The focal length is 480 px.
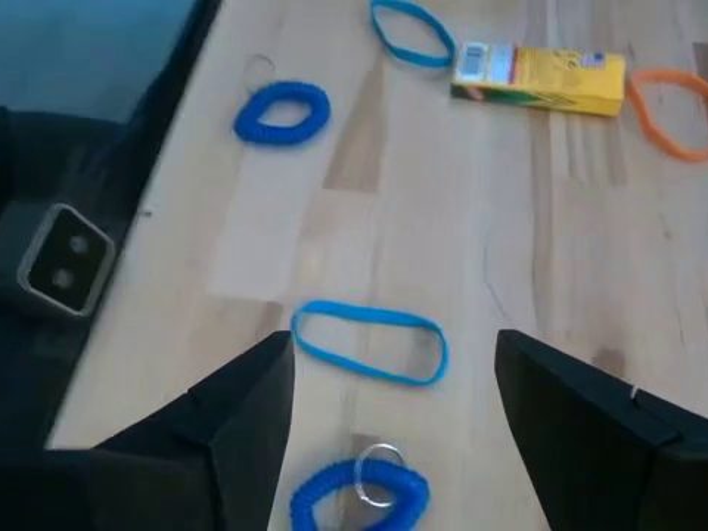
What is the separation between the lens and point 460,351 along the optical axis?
224 millimetres

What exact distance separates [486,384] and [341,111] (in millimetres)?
180

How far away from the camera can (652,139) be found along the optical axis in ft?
0.873

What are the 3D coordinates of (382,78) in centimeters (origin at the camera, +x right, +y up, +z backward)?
(1.8, 11.8, -30.2)

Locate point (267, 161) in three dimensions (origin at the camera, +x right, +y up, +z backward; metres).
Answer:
(-0.050, 0.061, -0.281)

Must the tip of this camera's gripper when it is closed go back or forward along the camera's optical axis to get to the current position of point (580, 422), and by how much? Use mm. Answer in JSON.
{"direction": "back", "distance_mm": 36}

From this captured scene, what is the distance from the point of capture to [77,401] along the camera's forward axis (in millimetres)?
229

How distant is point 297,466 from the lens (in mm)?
208

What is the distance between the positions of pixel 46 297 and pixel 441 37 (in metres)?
0.272

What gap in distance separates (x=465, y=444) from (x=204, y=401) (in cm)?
16.3

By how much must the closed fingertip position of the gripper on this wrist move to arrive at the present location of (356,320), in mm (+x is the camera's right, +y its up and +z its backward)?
(-11, -8, -126)

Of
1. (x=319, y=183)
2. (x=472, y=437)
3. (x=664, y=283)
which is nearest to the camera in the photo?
(x=472, y=437)

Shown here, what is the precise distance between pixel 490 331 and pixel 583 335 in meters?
0.043

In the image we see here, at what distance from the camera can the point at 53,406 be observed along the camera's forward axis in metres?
0.228

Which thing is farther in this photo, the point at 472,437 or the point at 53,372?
the point at 53,372

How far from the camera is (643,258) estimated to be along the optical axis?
23.7cm

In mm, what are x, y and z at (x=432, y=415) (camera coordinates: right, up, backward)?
(35, -67, -213)

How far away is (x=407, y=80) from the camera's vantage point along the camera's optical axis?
0.300 m

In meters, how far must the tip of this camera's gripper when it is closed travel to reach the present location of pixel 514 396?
0.026

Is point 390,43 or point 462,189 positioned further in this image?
point 390,43

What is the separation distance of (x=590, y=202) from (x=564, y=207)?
0.048 feet

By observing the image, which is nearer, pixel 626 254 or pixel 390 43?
pixel 626 254

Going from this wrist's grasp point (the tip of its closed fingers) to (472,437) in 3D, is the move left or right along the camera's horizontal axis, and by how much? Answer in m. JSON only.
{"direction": "right", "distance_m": 0.040}

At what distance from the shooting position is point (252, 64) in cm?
31.6

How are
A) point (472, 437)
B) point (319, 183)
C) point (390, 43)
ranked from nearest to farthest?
point (472, 437) < point (319, 183) < point (390, 43)

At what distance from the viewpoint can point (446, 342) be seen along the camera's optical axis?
0.221 meters

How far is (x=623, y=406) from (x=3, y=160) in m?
0.651
